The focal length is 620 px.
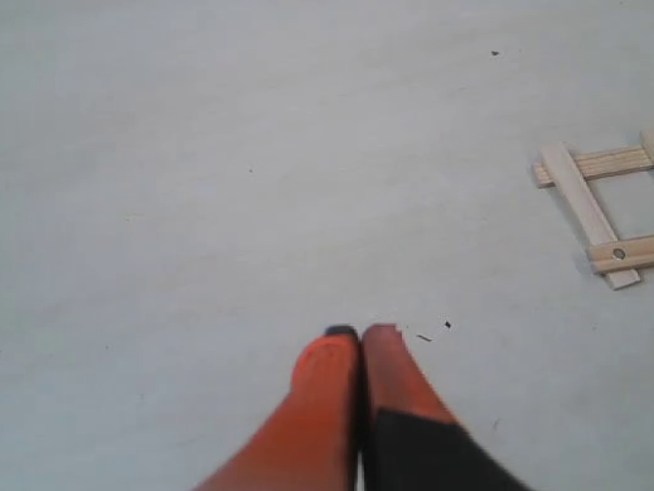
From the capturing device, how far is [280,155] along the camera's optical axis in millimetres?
457

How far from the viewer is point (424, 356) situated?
380 millimetres

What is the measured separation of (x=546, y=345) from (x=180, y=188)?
0.877 ft

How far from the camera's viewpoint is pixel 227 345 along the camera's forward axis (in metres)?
0.390

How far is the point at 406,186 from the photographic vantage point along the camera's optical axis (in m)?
0.440

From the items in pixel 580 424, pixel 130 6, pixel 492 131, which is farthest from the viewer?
pixel 130 6

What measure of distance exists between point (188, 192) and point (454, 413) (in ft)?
0.765

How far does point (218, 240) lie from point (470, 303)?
0.172m

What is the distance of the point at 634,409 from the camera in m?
0.359

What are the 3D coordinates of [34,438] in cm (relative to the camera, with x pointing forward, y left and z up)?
(37.0, 16.4, -10.8)

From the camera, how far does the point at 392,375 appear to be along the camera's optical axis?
9.5 cm

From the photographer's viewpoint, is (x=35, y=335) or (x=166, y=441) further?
(x=35, y=335)

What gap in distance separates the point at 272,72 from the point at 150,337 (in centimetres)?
23.1

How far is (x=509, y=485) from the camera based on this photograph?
0.070 metres

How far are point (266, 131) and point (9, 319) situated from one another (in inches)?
8.30

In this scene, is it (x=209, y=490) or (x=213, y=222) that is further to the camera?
(x=213, y=222)

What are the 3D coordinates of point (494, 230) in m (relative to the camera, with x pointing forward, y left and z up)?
(0.419, -0.114, 0.010)

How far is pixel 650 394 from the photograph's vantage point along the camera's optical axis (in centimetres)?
36.3

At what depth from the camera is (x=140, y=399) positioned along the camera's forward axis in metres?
0.377

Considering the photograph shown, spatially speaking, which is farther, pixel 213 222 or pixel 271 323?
pixel 213 222

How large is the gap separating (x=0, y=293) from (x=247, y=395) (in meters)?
0.176

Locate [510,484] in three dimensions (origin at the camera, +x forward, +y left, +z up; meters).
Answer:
(0.070, -0.020, -0.026)

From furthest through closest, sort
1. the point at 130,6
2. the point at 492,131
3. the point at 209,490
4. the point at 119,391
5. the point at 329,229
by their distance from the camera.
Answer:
1. the point at 130,6
2. the point at 492,131
3. the point at 329,229
4. the point at 119,391
5. the point at 209,490
